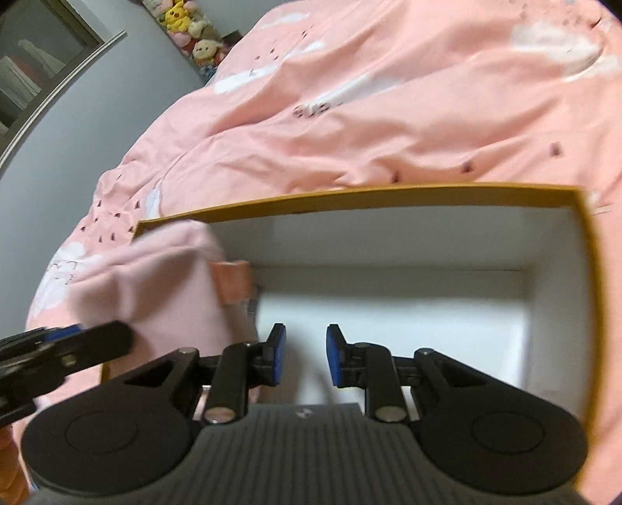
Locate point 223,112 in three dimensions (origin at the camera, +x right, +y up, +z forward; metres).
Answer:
(-0.120, 0.220, 0.376)

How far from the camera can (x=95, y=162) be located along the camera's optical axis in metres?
1.101

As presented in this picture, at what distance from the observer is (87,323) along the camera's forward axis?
0.379ft

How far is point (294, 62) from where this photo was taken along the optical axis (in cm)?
34.7

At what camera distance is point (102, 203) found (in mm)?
449

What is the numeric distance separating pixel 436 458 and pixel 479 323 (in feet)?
0.572

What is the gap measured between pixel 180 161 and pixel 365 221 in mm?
303

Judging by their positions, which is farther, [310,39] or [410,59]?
[310,39]

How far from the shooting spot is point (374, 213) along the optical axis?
0.468 feet

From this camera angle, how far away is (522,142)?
195 millimetres

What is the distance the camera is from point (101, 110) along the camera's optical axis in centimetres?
106.7

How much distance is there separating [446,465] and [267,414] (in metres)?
0.039

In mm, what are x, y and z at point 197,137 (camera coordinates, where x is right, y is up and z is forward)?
(-160, 187, 385)

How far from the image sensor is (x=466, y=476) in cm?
3.6

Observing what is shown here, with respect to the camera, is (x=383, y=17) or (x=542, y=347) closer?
(x=542, y=347)

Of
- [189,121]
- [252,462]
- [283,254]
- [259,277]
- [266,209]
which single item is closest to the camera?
[252,462]

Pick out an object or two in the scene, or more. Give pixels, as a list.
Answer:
- pink pouch (156, 288)

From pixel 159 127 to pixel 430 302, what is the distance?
0.512 meters
